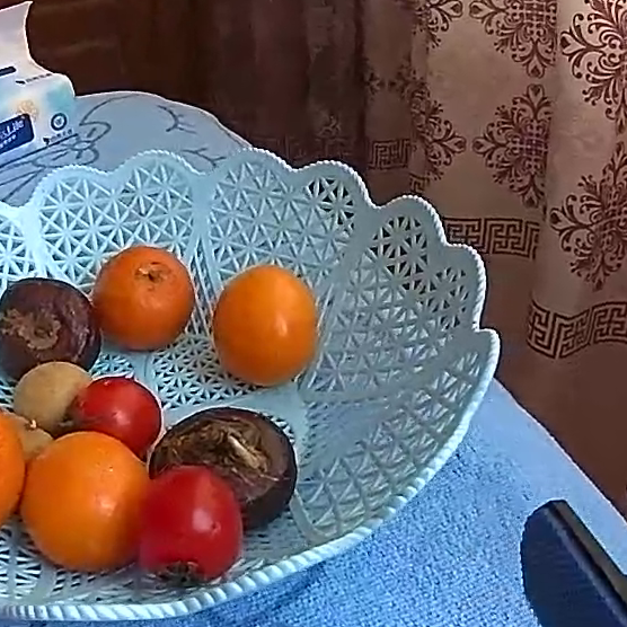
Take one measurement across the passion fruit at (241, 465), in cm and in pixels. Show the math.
Actual size: about 3.8 cm
Edges: (173, 426), (291, 493)
Size in the image = sqrt((291 - 173)^2 + (493 - 426)^2) = 136 px
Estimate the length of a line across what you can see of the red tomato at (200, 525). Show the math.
Actual size: about 2.4 cm
Edges: (140, 520), (242, 529)
Size in the image = sqrt((242 - 140)^2 + (529 - 520)^2) = 102 px
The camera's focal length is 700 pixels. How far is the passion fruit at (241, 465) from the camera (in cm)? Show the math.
Distance = focal length * actual size / size in the image = 700 * 3.8 / 136 = 19.6 cm
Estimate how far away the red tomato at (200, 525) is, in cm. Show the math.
Distance = focal length * actual size / size in the image = 700 * 2.4 / 102 = 16.5 cm
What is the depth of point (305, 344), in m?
0.23
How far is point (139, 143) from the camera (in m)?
0.45
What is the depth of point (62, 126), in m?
0.47
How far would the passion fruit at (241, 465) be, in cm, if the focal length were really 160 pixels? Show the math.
Distance = focal length * actual size / size in the image = 160 * 3.8 / 136 = 4.5 cm
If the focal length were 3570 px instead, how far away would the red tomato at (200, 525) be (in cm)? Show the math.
Distance = focal length * actual size / size in the image = 3570 * 2.4 / 102 = 84.0 cm
